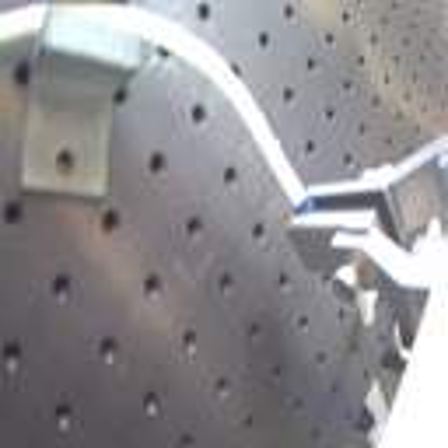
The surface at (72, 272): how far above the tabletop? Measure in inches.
It's 0.0 inches up.
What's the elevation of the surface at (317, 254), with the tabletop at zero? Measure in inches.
Its height is 1.6 inches.
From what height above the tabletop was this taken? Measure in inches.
The camera is at 4.9 inches.
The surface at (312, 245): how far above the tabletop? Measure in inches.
Its height is 1.6 inches.
